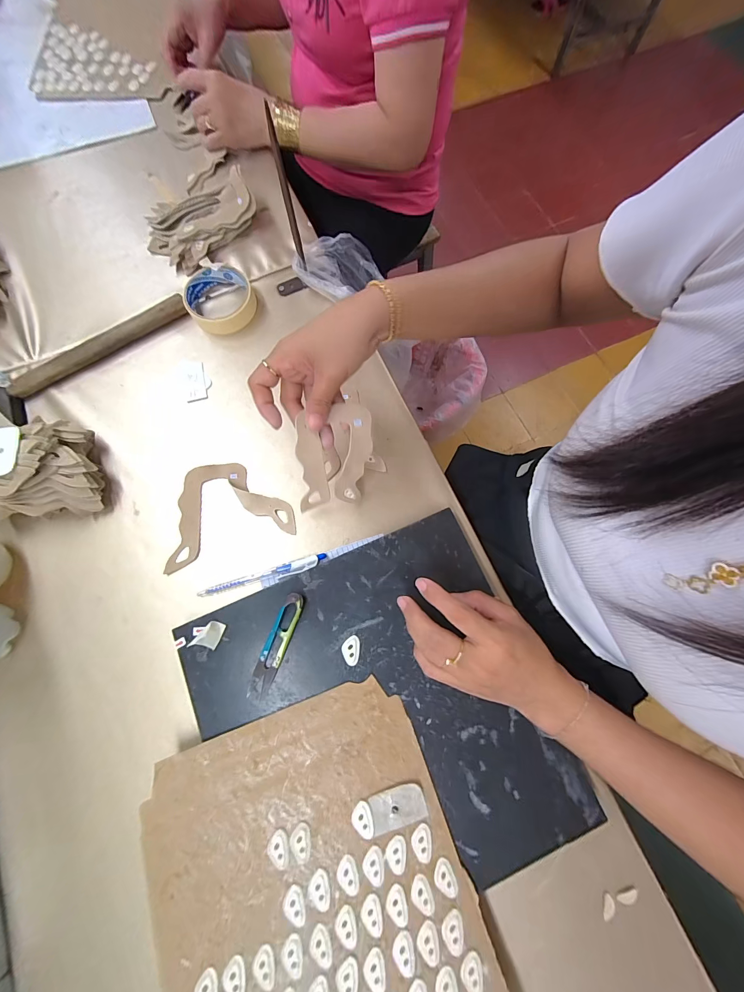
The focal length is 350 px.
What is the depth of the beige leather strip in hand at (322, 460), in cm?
34.8
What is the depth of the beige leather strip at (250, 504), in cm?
39.0
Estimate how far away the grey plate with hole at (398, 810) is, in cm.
29.8
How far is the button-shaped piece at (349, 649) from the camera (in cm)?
33.5
